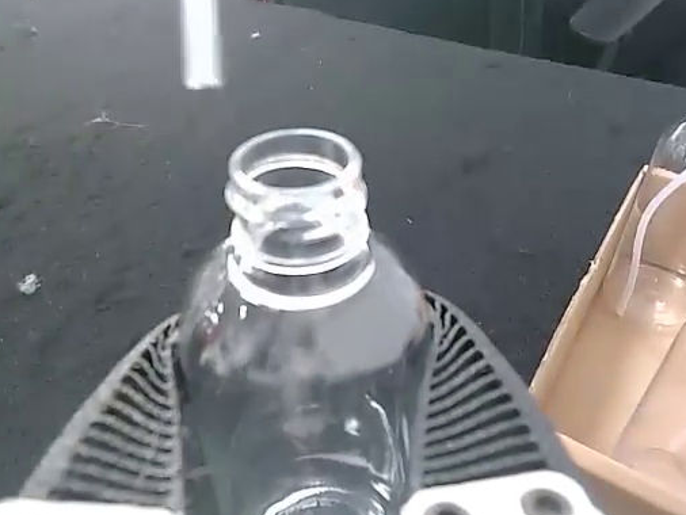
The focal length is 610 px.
Is the box at pixel (595, 367) less than 50 cm out from the lens? (yes/no)

Yes

camera to pixel (563, 293) distance pls
(Unit: cm)

27.5 cm

Where along the depth axis is pixel (145, 221), counting from the camera? (Unit: cm)

32.4 cm

From the camera, how far is pixel (323, 42)? (Unit: cm)

45.1 cm

Find the distance between pixel (496, 240) and the box at pixel (595, 367). (Unit: cm)

7.3 cm

Is pixel (105, 271) nearer the camera than pixel (263, 117) is? (yes/no)

Yes

19 cm — is pixel (496, 240) closer than that to the camera? (yes/no)

No

